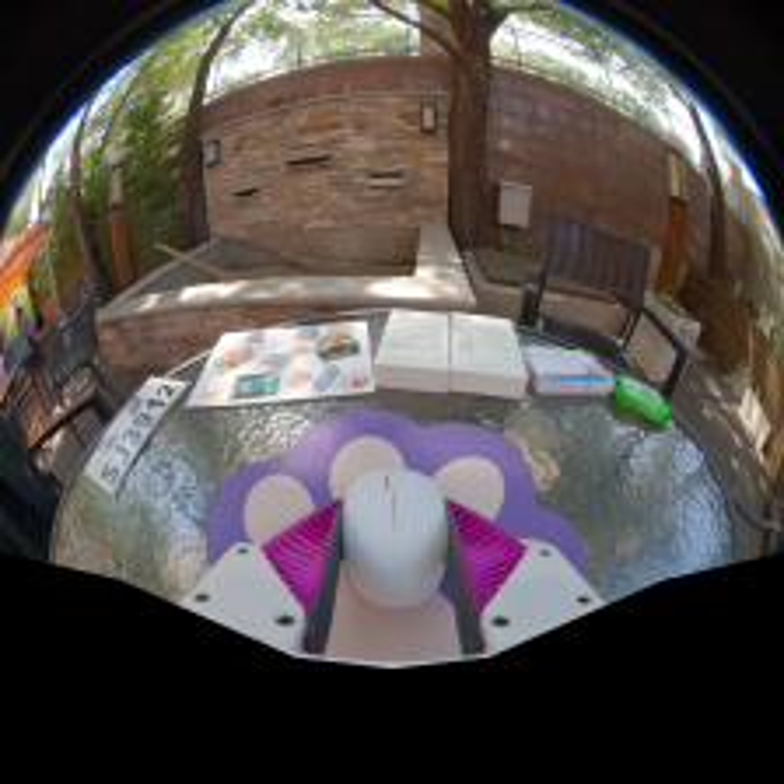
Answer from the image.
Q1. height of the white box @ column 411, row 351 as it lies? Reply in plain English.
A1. I'd say 2.7 centimeters.

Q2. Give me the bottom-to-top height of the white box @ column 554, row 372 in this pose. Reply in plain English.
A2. Its top is 1.8 centimeters up.

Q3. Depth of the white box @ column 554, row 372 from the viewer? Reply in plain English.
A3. It's 29.4 centimeters away.

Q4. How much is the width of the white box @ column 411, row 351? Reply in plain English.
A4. Just about 7.0 centimeters.

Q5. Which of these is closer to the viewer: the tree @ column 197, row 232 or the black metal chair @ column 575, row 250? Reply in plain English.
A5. It looks like the black metal chair is nearer.

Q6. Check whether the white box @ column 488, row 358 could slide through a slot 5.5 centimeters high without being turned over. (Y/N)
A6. Y.

